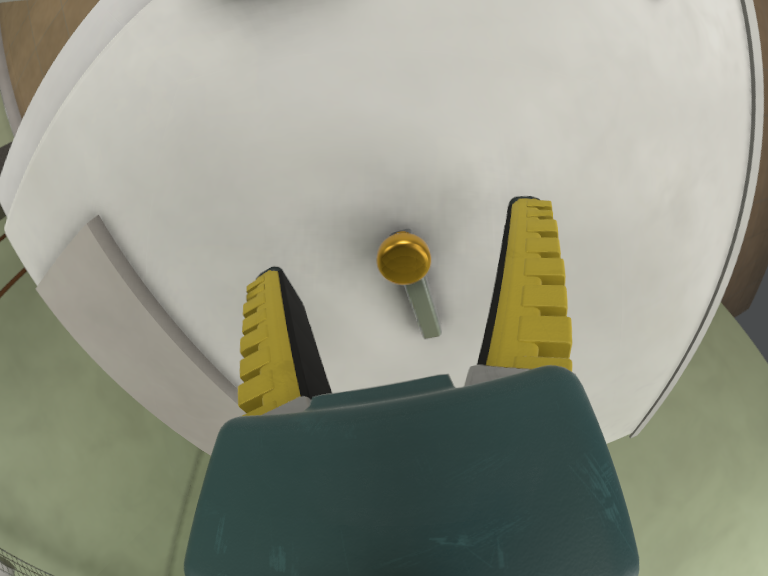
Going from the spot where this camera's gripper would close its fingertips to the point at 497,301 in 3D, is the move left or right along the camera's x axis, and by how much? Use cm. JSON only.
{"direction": "right", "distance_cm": 2.5}

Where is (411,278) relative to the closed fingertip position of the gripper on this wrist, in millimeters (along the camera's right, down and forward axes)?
(8, 10, 16)

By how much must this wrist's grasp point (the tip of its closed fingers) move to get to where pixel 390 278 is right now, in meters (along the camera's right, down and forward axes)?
(-0.002, 0.010, 0.016)

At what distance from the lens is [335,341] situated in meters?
0.230

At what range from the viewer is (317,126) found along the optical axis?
136 mm

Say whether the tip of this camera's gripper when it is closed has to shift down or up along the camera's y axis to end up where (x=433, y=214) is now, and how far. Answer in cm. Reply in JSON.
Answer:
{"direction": "up", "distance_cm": 2.7}

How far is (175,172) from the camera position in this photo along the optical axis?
0.145 meters

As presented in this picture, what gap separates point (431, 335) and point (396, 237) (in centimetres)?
8.5

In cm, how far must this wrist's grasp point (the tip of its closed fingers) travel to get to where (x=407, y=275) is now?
1.8

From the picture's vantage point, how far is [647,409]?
34.9 centimetres

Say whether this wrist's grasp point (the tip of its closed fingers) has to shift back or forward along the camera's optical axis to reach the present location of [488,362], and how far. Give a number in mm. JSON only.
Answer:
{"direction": "back", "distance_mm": 75}

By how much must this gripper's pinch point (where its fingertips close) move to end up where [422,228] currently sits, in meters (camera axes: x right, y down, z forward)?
(0.016, -0.020, 0.031)

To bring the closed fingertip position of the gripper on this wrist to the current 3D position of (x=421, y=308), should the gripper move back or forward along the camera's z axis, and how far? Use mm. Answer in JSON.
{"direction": "forward", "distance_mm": 50}

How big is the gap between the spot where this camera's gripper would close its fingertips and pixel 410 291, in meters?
0.046

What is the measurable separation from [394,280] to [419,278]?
0.043 ft

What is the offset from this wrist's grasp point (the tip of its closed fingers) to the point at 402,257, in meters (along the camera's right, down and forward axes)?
(0.003, 0.000, 0.008)

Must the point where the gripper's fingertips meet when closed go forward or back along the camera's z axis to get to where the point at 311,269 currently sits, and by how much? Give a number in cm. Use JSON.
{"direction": "forward", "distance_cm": 4.9}

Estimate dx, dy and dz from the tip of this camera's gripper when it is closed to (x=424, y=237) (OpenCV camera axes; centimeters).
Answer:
(1.8, -1.5, 3.5)

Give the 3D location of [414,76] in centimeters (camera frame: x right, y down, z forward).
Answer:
(1.5, -10.1, 12.0)
